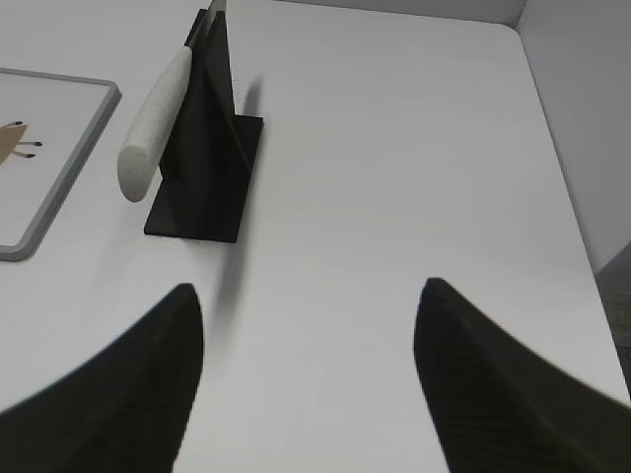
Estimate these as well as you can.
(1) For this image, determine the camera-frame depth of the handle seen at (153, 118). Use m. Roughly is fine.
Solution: 0.29
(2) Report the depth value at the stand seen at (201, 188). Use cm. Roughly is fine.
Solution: 40
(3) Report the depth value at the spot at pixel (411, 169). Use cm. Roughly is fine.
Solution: 48
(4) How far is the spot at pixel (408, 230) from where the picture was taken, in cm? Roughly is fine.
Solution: 43
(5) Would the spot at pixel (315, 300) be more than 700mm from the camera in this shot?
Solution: nope
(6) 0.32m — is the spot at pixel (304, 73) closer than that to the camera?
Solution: nope
